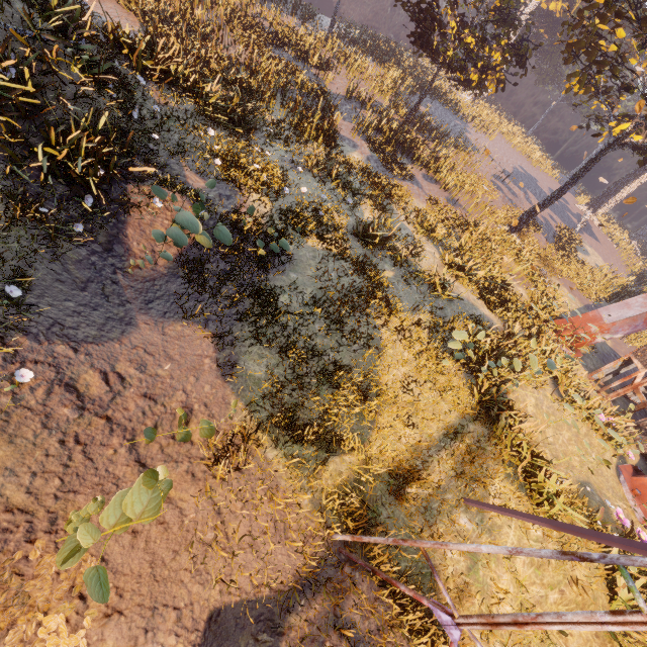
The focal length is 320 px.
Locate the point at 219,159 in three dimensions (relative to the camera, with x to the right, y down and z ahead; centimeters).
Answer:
(-363, -576, 1134)

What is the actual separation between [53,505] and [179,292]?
4974 millimetres

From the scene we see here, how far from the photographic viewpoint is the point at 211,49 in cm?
1773

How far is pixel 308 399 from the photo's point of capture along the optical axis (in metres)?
8.18

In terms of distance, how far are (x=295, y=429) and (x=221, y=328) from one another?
10.5 feet

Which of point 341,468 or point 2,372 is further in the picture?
point 341,468

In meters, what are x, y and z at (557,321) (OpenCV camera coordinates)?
(12.41, -0.08, 17.16)

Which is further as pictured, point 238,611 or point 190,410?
point 190,410

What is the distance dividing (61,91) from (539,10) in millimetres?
66438

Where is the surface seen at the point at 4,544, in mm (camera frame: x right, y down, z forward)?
(-4152, 2875, 4211)

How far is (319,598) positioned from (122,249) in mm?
8480

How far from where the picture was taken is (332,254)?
1173 cm

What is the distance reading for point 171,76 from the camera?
36.6ft

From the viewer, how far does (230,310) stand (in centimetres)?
865

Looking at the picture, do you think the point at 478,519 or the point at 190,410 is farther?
the point at 478,519

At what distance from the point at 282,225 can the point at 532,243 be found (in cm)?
2126

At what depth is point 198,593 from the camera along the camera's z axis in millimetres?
4781

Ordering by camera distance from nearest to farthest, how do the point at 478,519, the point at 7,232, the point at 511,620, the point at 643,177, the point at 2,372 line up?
the point at 511,620 → the point at 2,372 → the point at 7,232 → the point at 478,519 → the point at 643,177

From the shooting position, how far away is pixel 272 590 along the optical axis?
17.0 ft

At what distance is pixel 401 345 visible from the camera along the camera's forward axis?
10.1 metres

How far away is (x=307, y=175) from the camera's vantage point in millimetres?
14320

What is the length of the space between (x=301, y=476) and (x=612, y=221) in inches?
2302

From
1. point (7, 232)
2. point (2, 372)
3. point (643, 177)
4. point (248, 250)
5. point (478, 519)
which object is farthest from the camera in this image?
point (643, 177)
